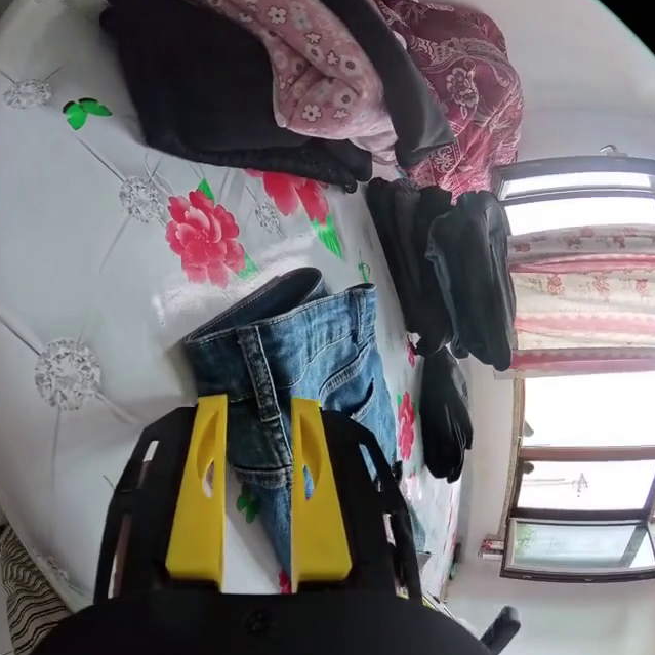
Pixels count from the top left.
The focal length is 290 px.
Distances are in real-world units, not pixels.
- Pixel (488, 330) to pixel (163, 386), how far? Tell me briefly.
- The Euclidean distance from pixel (488, 330) to pixel (163, 386) measures 649 millimeters.
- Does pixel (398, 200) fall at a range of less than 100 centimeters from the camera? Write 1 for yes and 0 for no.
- 1
